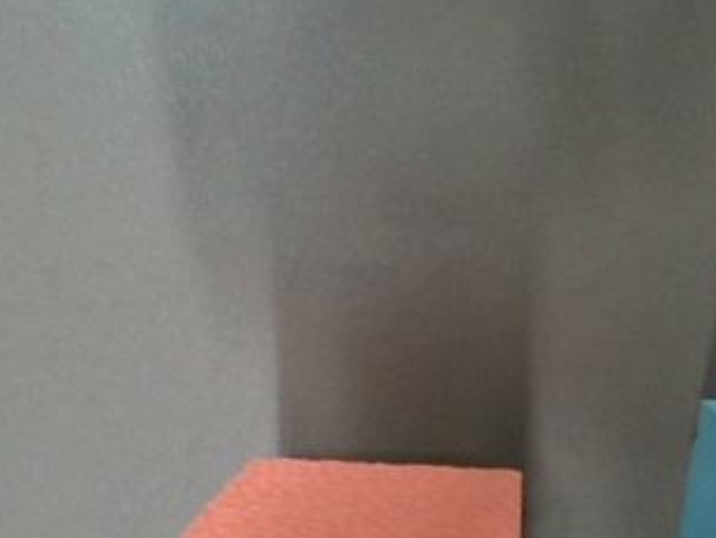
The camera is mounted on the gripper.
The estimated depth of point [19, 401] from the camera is 8.6 inches.
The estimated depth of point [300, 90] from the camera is 8.2 inches.
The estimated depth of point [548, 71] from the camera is 8.1 inches.
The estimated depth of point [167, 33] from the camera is 8.2 inches.
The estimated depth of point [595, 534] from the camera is 8.5 inches.
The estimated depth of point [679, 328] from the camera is 8.3 inches.
